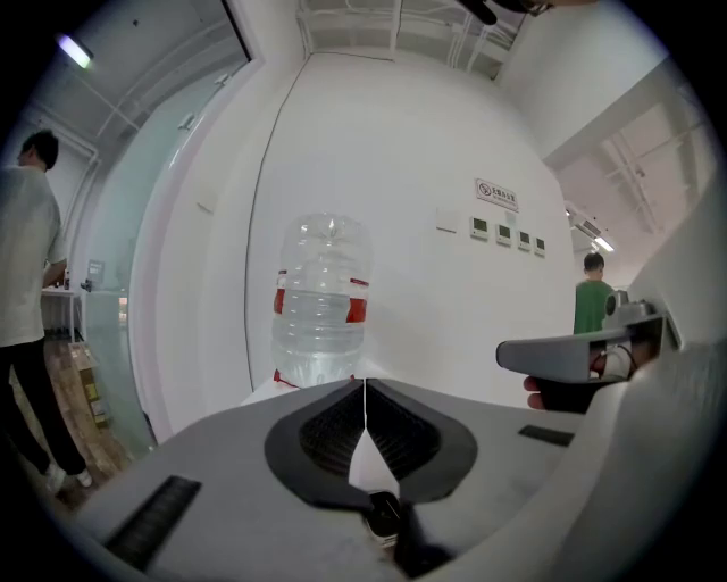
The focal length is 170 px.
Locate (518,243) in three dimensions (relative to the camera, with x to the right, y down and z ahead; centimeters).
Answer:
(75.2, -23.3, 65.0)

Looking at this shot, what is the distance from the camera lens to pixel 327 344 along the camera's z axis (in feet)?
1.220

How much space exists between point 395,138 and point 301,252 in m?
0.766

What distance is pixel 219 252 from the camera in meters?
0.593

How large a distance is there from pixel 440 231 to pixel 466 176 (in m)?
0.355

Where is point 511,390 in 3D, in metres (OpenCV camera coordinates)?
(0.732, 0.491, 0.620)

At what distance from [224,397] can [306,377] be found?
55.3cm

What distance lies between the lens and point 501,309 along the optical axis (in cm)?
63.6

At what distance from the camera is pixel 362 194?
635 mm

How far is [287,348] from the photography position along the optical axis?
1.205 ft

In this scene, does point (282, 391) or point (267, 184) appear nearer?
point (282, 391)

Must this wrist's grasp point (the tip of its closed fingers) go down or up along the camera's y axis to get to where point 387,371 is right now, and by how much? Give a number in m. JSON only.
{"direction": "down", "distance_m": 0.247}

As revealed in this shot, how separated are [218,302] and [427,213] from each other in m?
0.937

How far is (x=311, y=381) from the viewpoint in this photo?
1.290 feet

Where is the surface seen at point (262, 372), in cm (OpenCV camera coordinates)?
(-39.2, 31.4, 57.3)

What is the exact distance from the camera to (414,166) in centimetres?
65.0

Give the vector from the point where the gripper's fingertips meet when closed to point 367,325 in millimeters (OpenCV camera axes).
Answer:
(5, 71, 505)

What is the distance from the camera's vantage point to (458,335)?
0.624 metres

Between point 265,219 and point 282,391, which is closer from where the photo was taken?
point 282,391

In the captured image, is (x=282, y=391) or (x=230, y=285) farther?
(x=230, y=285)

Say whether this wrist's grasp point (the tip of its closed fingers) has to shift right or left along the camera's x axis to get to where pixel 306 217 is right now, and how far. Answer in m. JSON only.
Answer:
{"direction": "left", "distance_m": 0.153}

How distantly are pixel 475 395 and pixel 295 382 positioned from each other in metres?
0.739

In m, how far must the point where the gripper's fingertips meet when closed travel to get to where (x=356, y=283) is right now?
0.306

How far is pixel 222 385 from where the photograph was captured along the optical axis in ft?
1.829

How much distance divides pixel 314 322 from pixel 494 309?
0.727m
